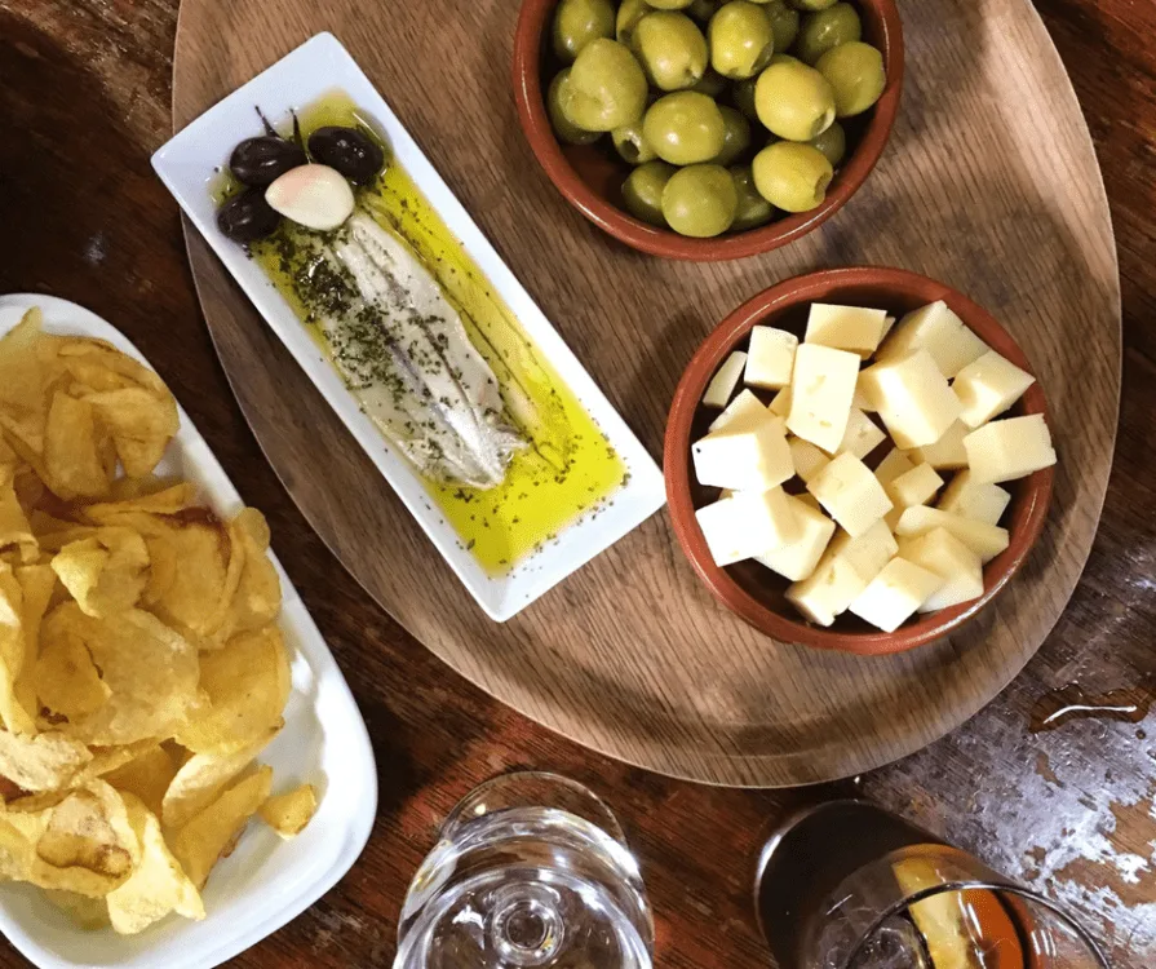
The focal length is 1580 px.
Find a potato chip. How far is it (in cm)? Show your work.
Location: (32, 619)
Edges: (23, 731), (38, 565)
Size in pixels = sqrt((38 - 23)**2 + (731 - 565)**2) = 167 px
Physical size ~ 4.7 cm
Distance from the camera = focal length * physical size / size in pixels = 1580 * 4.7 / 167 = 44.5 cm
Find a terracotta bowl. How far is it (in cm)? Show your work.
Location: (769, 585)
Edges: (831, 271), (846, 651)
Size in pixels = sqrt((846 - 831)**2 + (651 - 271)**2) = 380 px
Physical size ~ 11.5 cm
Distance from the camera = focal length * physical size / size in pixels = 1580 * 11.5 / 380 = 47.8 cm
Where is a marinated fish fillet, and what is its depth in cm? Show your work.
Location: (413, 359)
Edges: (339, 233), (488, 486)
Size in pixels = sqrt((488 - 339)**2 + (486 - 233)**2) = 294 px
Physical size ~ 9.3 cm
Distance from the camera = focal length * physical size / size in pixels = 1580 * 9.3 / 294 = 50.0 cm
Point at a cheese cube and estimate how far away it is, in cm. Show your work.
Location: (842, 574)
Edges: (800, 611), (889, 531)
Size in pixels = sqrt((889 - 800)**2 + (611 - 531)**2) = 120 px
Physical size ~ 3.6 cm
Distance from the camera = focal length * physical size / size in pixels = 1580 * 3.6 / 120 = 47.4 cm
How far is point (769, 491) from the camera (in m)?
0.467
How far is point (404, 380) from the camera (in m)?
0.503
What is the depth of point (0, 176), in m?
0.505
